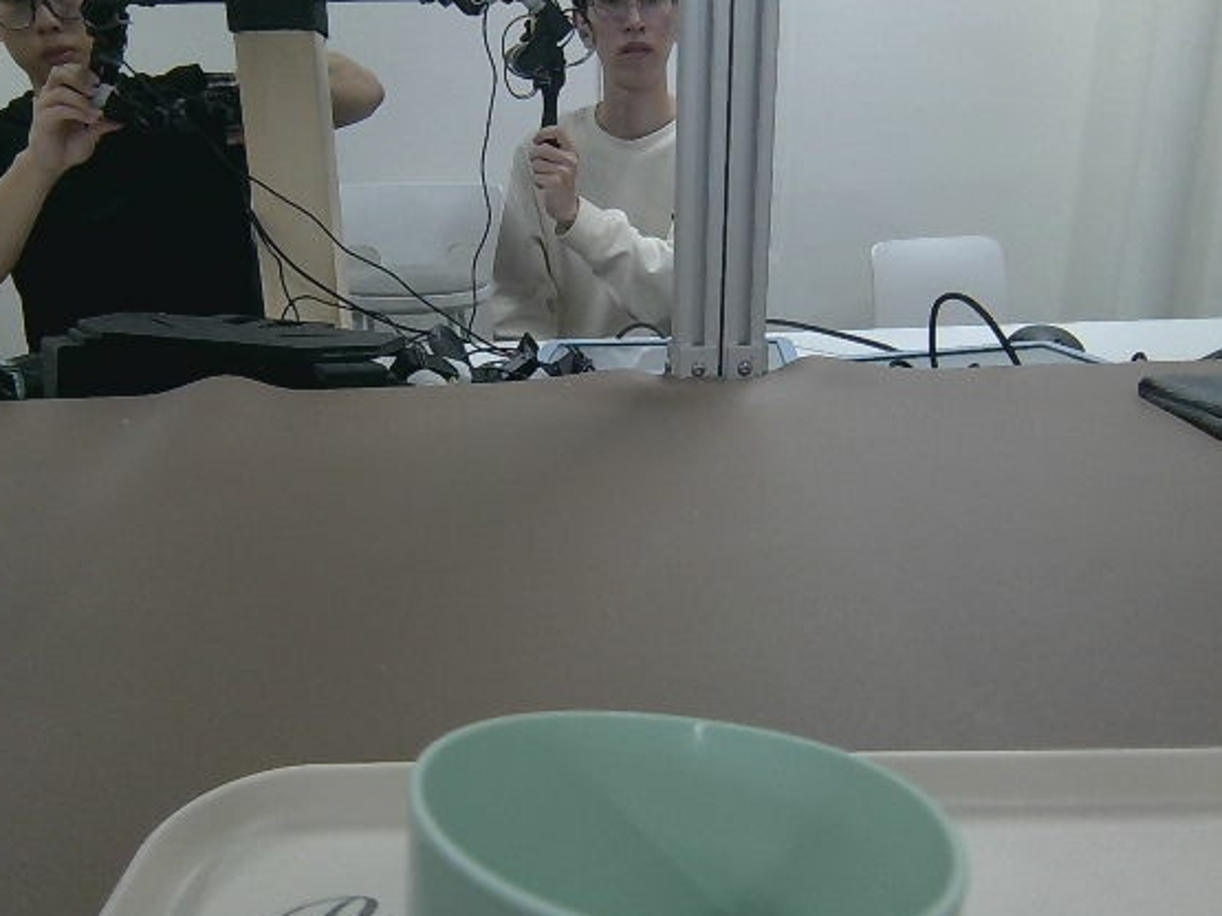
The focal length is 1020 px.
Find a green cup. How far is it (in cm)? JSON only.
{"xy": [602, 855], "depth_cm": 17.6}
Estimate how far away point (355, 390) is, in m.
0.72
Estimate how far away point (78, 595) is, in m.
0.41
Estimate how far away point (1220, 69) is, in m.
2.29
